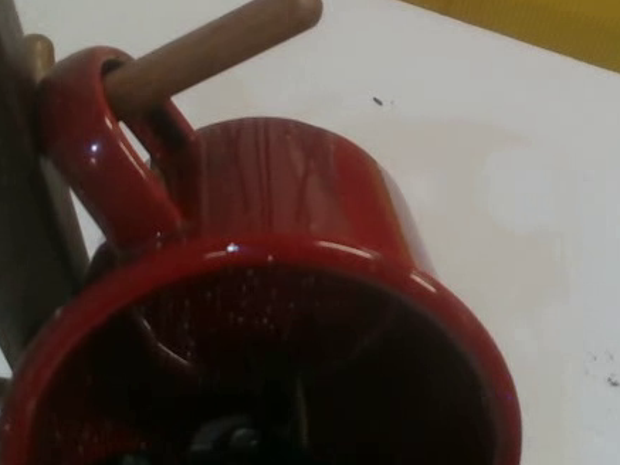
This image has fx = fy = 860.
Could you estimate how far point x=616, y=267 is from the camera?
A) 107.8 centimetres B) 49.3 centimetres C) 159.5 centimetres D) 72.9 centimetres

B

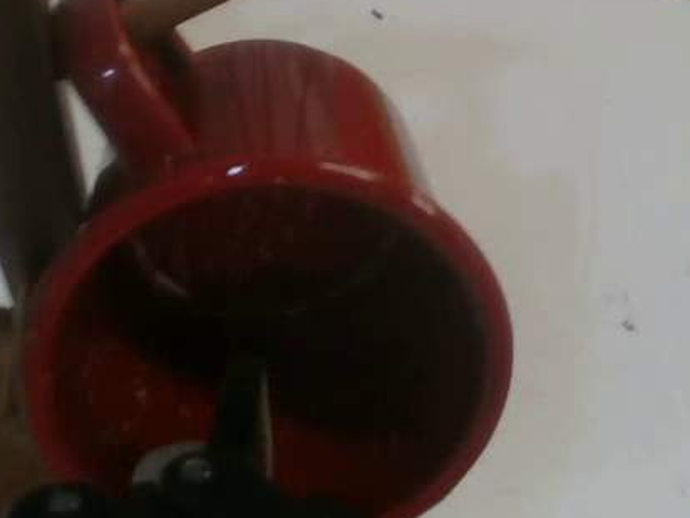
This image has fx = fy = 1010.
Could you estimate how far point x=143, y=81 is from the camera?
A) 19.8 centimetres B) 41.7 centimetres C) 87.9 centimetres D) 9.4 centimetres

A

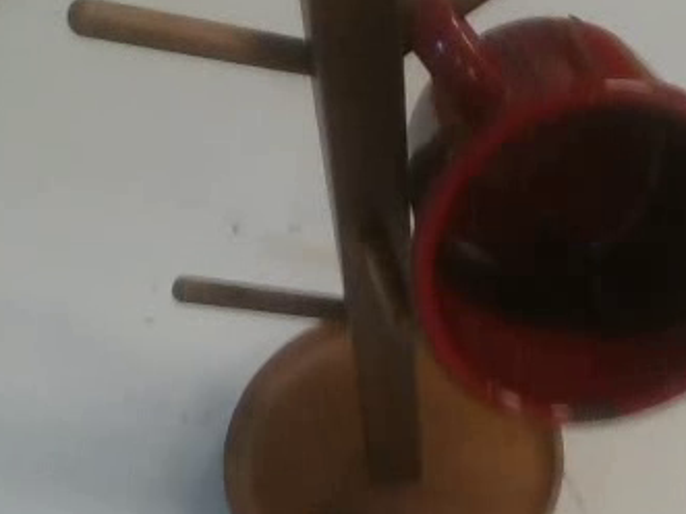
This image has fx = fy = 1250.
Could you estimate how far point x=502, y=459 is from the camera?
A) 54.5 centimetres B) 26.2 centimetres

A

